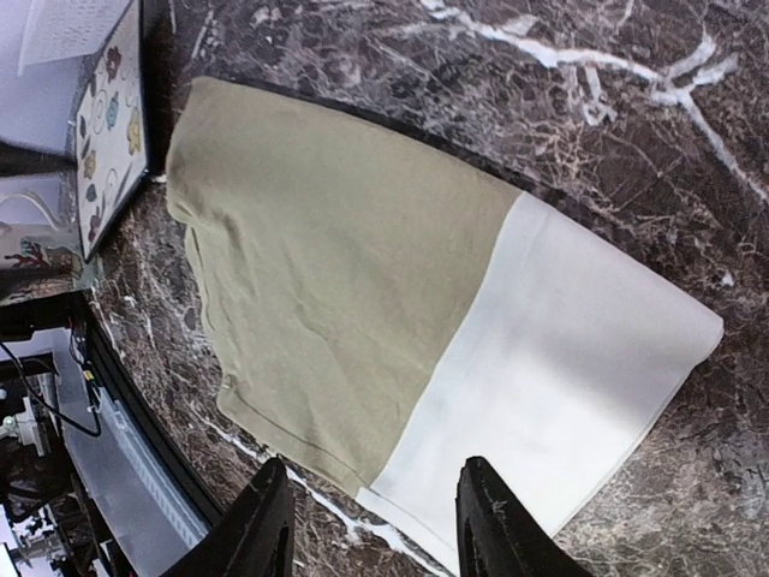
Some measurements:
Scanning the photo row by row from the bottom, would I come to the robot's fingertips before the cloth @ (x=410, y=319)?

yep

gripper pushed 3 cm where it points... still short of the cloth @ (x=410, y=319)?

yep

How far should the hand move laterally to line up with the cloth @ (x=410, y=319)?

right 1.3 cm

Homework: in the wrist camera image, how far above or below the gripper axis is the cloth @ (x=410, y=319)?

up 1.1 cm

